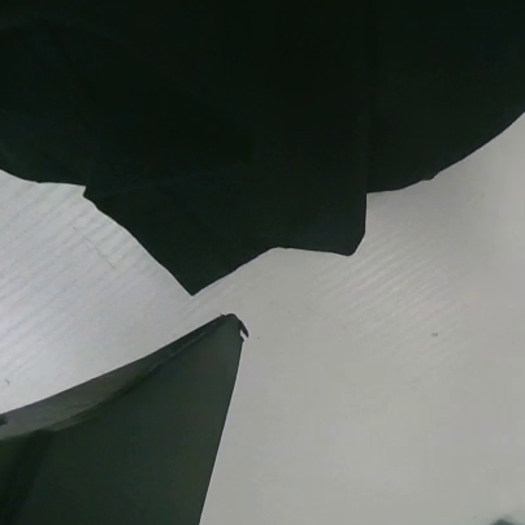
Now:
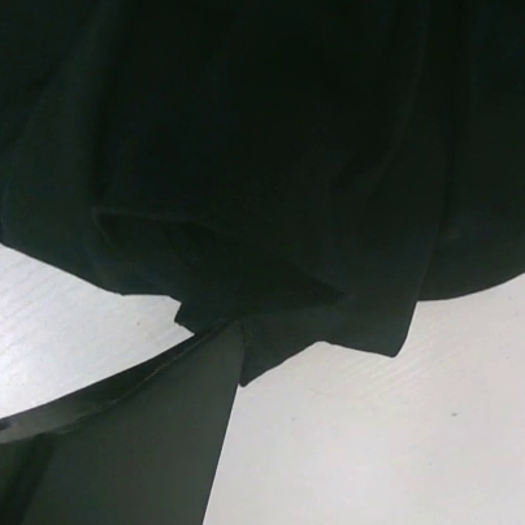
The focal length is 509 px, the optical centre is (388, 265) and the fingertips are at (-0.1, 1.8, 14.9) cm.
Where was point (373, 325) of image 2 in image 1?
[323, 223]
